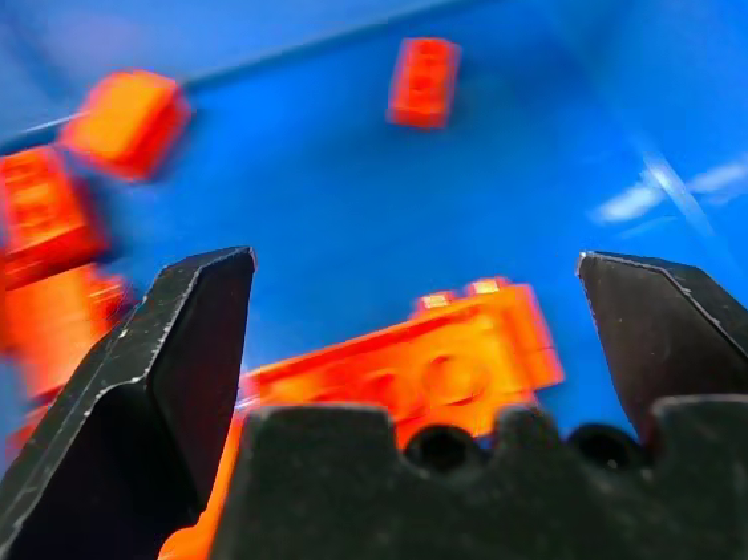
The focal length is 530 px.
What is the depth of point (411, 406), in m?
0.116
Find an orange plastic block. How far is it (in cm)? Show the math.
Location: (428, 65)
Endpoints: (416, 126), (432, 38)
Size in the image = √((432 - 416)² + (126 - 38)²) = 89 px
Physical size ≈ 3.1 cm
Depth = focal length × physical size / size in the image = 530 × 3.1 / 89 = 18.5 cm
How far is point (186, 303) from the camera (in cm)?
7.0
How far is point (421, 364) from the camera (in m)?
0.121
